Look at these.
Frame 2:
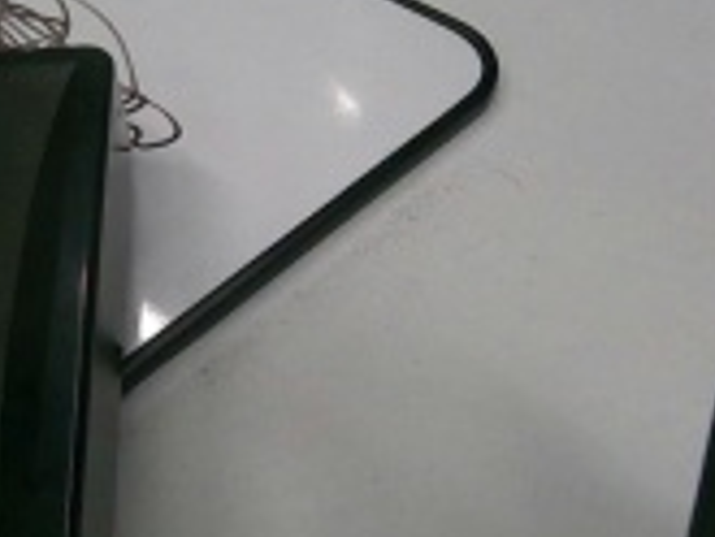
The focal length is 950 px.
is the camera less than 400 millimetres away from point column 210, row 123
Yes
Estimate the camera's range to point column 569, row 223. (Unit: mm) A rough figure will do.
Its depth is about 193 millimetres.
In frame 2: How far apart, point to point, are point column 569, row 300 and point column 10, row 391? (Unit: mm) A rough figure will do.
My estimate is 102 millimetres.
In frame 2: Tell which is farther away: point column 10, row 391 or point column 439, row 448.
point column 439, row 448
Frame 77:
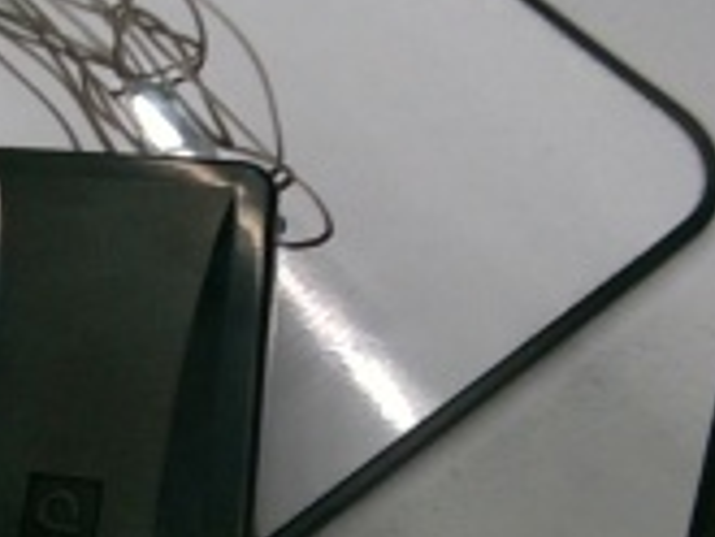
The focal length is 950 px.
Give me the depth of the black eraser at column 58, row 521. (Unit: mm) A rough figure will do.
Roughly 111 millimetres.
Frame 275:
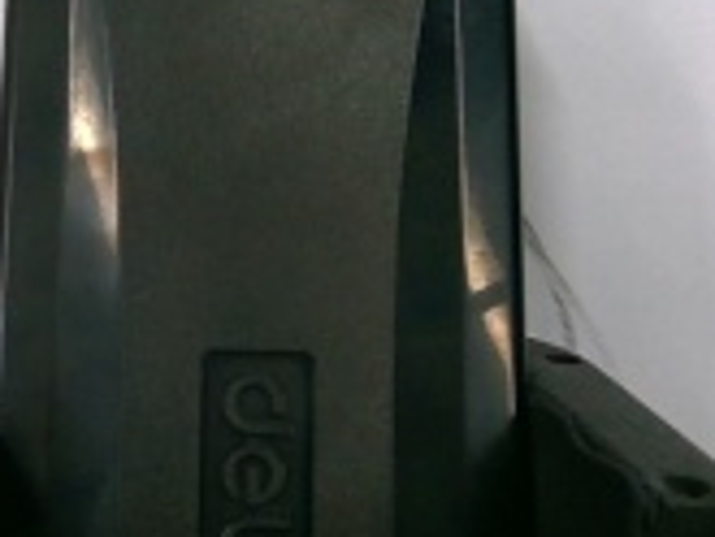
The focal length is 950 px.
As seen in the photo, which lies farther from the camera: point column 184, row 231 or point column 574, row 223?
I'd go with point column 574, row 223.
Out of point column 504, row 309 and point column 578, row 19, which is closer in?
Point column 504, row 309 is closest.
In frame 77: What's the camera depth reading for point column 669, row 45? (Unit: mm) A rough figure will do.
I'd estimate 209 millimetres.
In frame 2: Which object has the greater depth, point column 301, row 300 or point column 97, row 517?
The farther one is point column 301, row 300.
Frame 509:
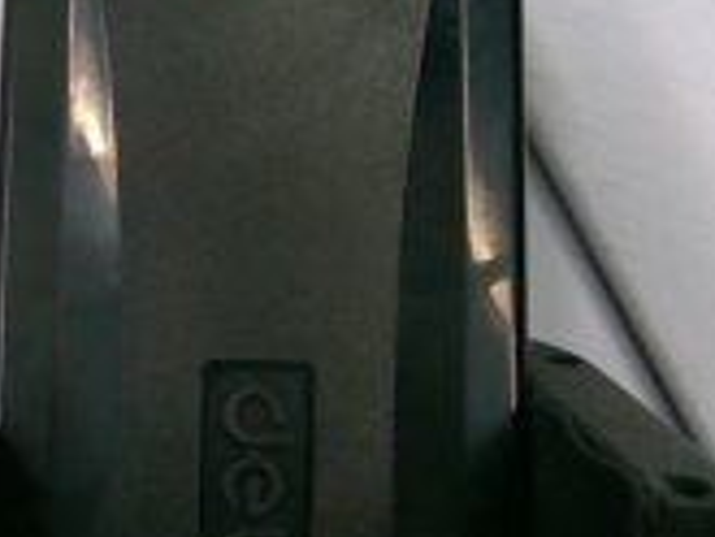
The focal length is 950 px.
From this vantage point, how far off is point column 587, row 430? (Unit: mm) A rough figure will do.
The depth is 74 millimetres.
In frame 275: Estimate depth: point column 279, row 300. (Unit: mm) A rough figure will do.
It's 75 millimetres away.
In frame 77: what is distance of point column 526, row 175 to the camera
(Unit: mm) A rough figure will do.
Roughly 184 millimetres.
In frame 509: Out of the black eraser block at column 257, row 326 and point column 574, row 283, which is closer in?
The black eraser block at column 257, row 326, by the look of it.
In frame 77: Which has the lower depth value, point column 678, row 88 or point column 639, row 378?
It looks like point column 639, row 378 is nearer.
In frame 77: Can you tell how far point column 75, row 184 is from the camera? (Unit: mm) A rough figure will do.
The depth is 136 millimetres.
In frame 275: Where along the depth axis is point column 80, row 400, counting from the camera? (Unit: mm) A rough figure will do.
I'd estimate 70 millimetres.
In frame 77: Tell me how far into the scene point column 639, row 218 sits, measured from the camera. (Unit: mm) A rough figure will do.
That's 182 millimetres.
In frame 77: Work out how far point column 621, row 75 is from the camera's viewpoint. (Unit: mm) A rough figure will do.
I'd say 200 millimetres.
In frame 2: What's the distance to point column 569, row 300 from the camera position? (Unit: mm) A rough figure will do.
Maybe 180 millimetres.
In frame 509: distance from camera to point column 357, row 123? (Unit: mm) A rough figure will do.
Looks like 79 millimetres.
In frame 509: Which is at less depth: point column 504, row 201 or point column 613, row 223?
That's point column 504, row 201.
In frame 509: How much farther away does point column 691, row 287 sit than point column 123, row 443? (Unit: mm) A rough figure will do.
Point column 691, row 287 sits 64 millimetres further back.
